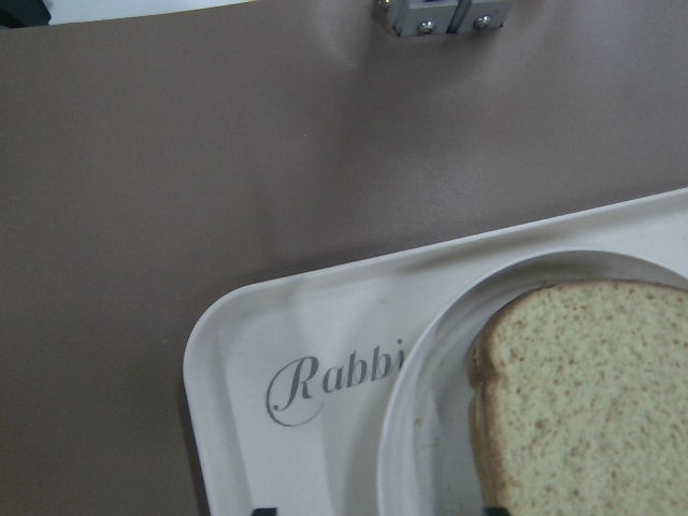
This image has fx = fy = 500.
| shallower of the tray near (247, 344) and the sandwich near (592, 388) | the sandwich |
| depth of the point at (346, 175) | 253 mm |
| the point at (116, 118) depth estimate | 244 mm |
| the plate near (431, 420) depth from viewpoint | 225 mm |
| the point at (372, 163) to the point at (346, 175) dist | 15 mm |
